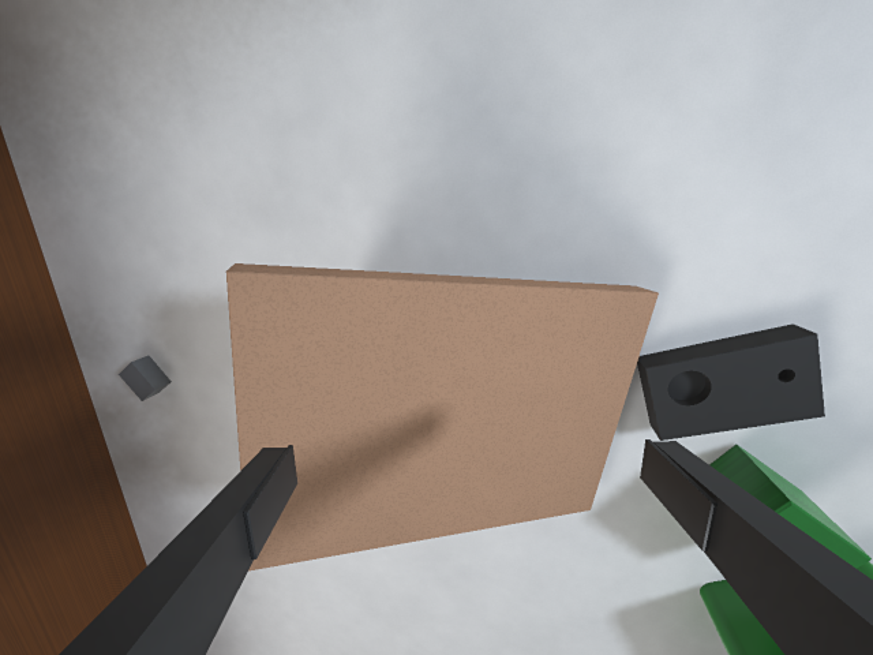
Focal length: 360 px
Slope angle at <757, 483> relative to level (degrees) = 90 deg
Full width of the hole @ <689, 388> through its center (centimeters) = 2 cm
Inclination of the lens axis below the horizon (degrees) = 69 deg
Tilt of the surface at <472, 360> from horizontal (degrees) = 29 deg
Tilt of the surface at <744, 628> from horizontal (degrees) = 90 deg
